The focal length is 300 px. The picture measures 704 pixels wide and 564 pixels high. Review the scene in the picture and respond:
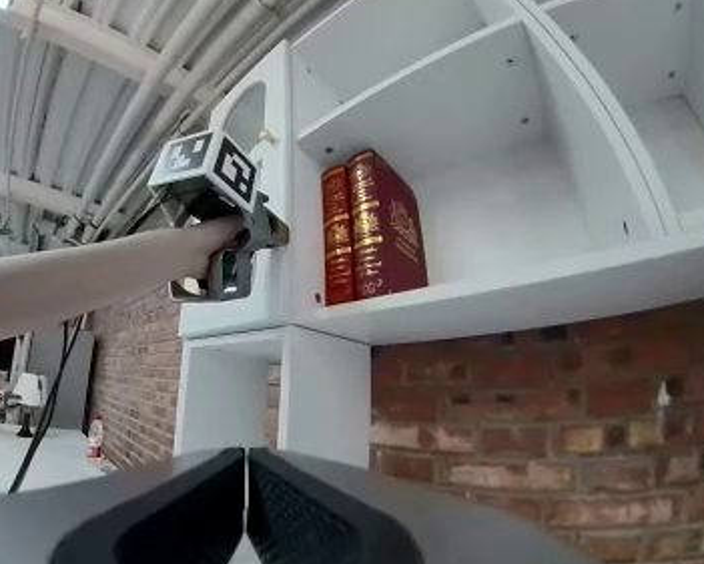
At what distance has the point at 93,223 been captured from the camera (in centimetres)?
206.5

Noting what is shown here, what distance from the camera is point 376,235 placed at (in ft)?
1.488

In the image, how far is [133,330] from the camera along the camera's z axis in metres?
1.473

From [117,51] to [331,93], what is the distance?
1.381m

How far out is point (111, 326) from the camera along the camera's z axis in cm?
176.2

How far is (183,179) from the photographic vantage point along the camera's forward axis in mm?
230

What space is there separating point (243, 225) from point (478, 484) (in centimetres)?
55.6

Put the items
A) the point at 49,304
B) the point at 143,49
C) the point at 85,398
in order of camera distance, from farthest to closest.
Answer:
the point at 85,398 → the point at 143,49 → the point at 49,304

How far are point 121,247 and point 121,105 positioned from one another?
2.206 meters

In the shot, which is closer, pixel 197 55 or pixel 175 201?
pixel 175 201

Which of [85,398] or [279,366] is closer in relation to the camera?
[279,366]

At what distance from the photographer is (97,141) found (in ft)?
5.620

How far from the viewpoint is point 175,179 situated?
229 millimetres

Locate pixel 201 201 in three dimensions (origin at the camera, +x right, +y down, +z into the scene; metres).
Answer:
(-0.148, -0.086, 0.279)

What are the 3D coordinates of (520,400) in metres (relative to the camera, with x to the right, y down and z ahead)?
(0.291, 0.187, 0.496)

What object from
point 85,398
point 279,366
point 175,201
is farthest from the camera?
point 85,398

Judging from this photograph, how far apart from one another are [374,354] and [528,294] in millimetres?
396

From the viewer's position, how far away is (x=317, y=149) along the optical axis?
528mm

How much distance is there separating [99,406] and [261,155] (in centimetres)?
221.2

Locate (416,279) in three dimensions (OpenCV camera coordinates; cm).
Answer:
(10.5, -0.4, 52.0)

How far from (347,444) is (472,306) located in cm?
29.1

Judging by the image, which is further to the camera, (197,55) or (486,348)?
(197,55)

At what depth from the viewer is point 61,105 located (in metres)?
1.317
